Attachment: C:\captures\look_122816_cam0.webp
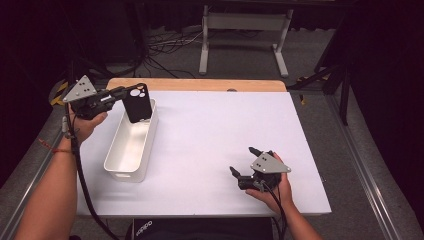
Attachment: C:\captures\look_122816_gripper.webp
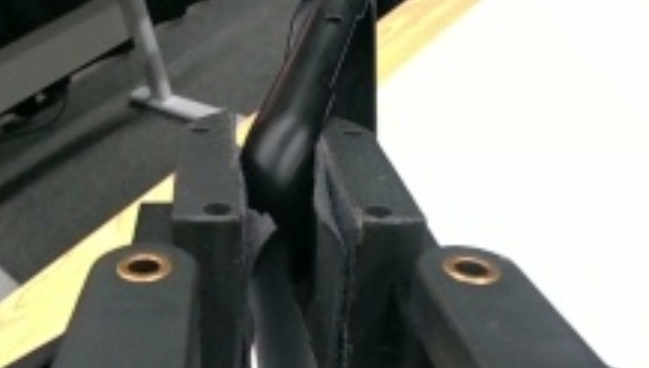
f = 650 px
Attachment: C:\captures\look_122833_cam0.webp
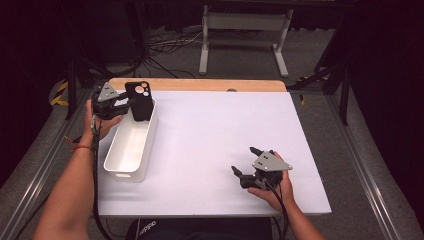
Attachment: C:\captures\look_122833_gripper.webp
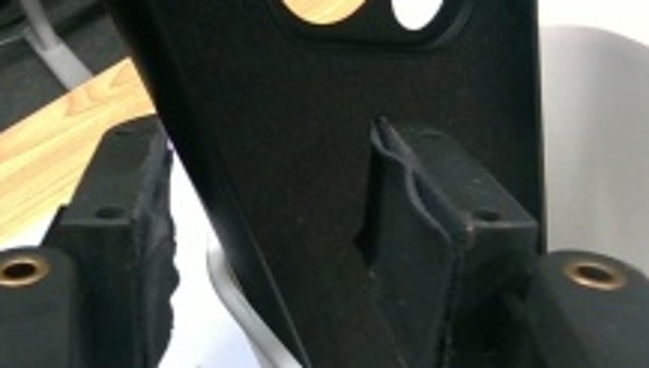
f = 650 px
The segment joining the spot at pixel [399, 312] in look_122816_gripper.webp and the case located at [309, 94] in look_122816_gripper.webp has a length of 0.051 meters.
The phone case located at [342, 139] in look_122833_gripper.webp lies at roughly 0.116 meters from the camera.
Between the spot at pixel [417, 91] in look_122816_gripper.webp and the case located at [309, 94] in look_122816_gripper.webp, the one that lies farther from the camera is the spot at pixel [417, 91] in look_122816_gripper.webp.
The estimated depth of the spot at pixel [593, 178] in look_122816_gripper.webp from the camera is 0.428 meters.
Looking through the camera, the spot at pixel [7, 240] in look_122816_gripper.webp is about 1.536 meters away.
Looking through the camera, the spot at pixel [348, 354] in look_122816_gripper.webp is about 0.091 meters away.
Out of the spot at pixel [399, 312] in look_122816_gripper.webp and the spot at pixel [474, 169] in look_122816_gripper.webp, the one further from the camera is the spot at pixel [474, 169] in look_122816_gripper.webp.
